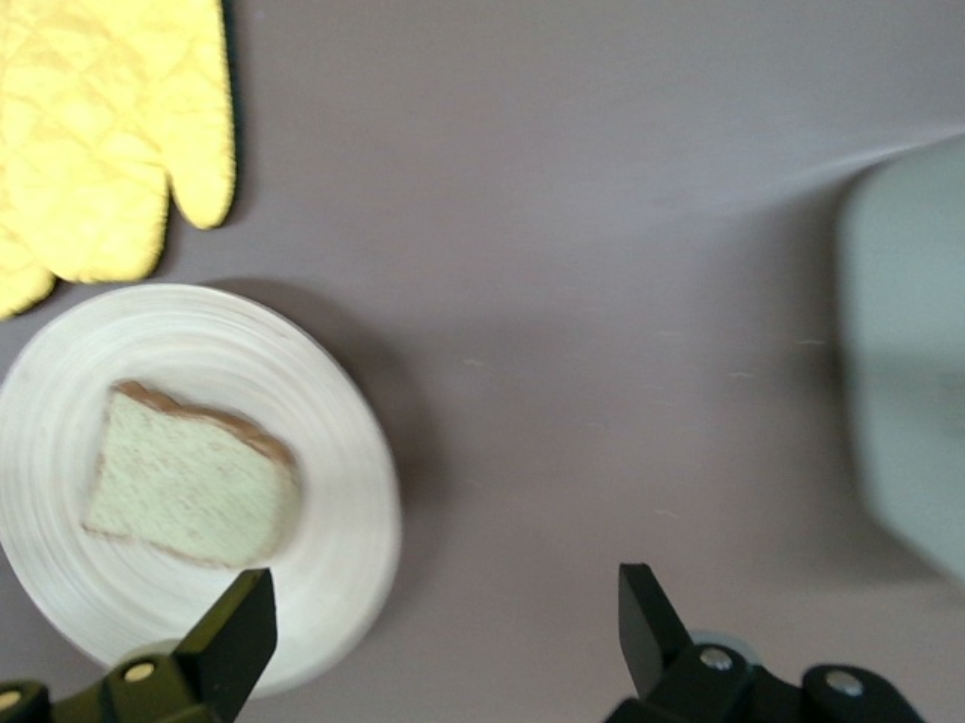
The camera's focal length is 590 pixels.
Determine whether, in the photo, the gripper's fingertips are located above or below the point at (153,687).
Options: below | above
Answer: above
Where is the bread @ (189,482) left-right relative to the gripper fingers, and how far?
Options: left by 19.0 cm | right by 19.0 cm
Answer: left by 19.0 cm
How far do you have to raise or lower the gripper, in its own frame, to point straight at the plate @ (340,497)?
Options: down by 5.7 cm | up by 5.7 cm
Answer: down by 5.7 cm
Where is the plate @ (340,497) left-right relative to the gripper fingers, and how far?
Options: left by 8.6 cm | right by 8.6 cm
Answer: left by 8.6 cm
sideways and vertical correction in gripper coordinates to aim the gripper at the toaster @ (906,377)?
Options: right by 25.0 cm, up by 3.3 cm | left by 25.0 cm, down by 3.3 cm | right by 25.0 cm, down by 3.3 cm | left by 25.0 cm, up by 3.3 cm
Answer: right by 25.0 cm, up by 3.3 cm
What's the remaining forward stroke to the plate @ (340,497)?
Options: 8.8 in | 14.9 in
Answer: 8.8 in
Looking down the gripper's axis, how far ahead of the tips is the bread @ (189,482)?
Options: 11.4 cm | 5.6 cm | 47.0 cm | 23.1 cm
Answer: 23.1 cm
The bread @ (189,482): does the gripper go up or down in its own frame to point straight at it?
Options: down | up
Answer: down
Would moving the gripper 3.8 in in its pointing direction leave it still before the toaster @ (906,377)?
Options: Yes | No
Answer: Yes
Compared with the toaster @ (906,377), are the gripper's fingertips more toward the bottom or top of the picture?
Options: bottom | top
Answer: bottom
